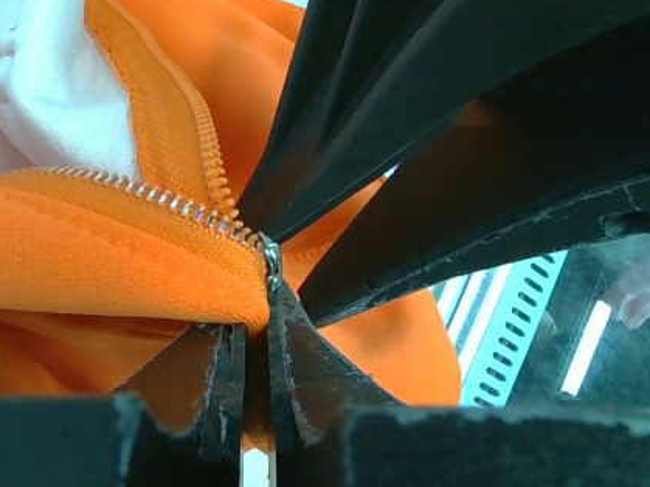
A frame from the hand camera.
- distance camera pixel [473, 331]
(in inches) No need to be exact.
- About 16 in.
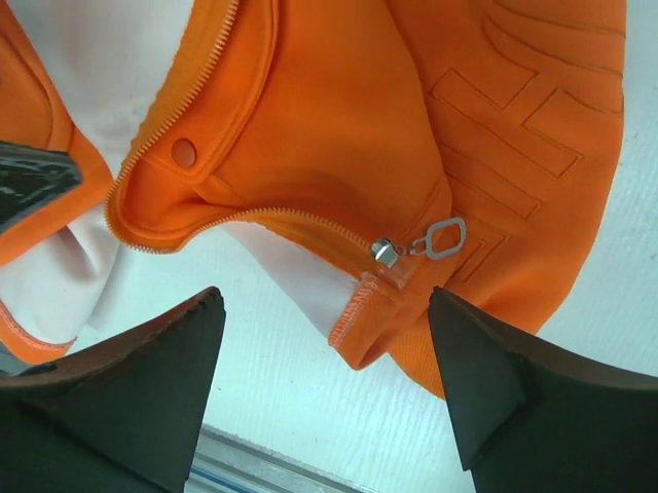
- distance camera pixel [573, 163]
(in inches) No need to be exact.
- About 7 in.
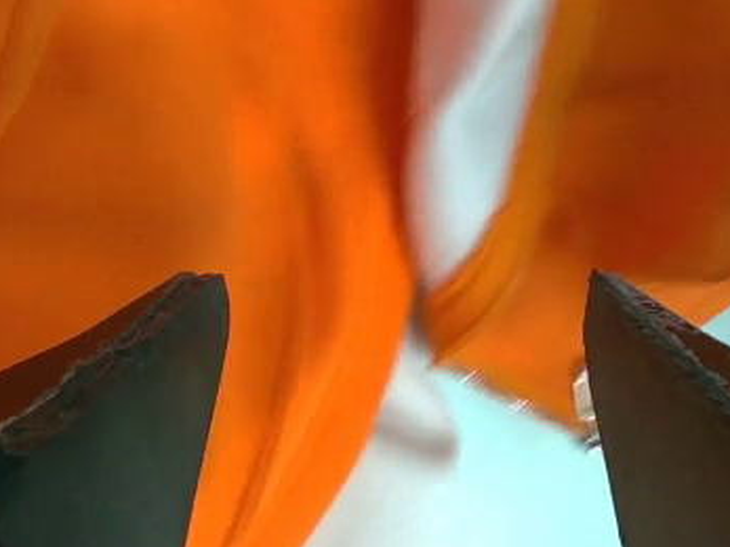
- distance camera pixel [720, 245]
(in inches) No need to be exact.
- About 11 in.
